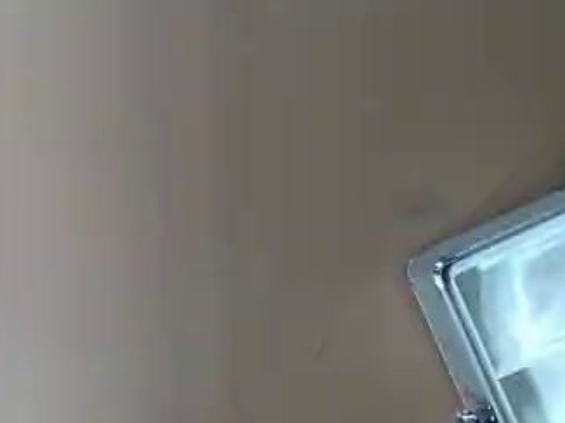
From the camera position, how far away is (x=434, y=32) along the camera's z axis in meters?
0.611

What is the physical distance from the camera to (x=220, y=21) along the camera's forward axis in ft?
1.995

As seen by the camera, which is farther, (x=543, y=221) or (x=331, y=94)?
(x=331, y=94)

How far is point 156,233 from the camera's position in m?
0.594

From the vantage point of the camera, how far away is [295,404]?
0.585 meters

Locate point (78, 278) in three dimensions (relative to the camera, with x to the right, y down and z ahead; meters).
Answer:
(-0.183, 0.060, 0.589)

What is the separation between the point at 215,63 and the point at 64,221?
19.3 cm

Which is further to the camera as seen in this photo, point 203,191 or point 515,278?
point 203,191

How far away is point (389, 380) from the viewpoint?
23.14 inches

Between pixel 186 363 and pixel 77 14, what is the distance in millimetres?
325

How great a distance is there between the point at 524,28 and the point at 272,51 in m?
0.215

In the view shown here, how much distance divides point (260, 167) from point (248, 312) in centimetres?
12.9

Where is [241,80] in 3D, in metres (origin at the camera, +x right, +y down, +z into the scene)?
(-0.037, -0.113, 0.605)

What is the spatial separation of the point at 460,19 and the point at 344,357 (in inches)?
12.14

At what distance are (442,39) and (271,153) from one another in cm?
17.6

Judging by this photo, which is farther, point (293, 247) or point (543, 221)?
point (293, 247)

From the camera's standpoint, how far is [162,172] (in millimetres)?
598

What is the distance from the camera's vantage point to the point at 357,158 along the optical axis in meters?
0.602

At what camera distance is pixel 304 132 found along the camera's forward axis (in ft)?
1.976

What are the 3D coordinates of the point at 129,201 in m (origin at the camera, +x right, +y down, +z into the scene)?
(-0.137, -0.008, 0.595)

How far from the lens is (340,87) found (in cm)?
60.6
